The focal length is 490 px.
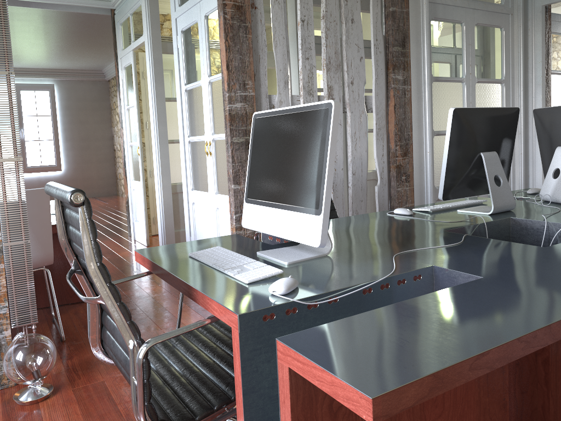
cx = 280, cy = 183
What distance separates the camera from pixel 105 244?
573 centimetres

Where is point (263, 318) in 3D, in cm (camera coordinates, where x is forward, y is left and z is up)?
(110, 4, -31)

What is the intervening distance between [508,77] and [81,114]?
9.92 metres

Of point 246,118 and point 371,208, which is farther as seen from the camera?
point 371,208

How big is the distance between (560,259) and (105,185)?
1161cm

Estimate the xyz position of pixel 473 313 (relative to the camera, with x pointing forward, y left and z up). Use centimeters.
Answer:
(100, -40, -27)

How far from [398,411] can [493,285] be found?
58cm

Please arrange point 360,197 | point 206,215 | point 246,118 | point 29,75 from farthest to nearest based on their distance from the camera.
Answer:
point 29,75 → point 206,215 → point 360,197 → point 246,118

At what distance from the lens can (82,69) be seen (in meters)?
11.2

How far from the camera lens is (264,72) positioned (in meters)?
2.91

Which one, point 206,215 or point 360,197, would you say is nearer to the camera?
point 360,197

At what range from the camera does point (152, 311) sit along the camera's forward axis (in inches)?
130

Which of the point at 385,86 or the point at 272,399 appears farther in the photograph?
the point at 385,86

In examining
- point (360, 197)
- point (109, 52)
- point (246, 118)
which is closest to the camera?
point (246, 118)

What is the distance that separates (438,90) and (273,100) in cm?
148

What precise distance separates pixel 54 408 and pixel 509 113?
246 centimetres

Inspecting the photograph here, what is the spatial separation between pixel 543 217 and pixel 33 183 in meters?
11.2

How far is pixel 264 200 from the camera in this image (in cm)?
163

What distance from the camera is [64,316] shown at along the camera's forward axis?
3305 millimetres

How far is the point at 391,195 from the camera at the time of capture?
11.5 feet

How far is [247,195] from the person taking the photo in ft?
5.71

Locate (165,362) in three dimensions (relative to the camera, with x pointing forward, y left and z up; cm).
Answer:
(152, 36, -56)

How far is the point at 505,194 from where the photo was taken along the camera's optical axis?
7.27 feet
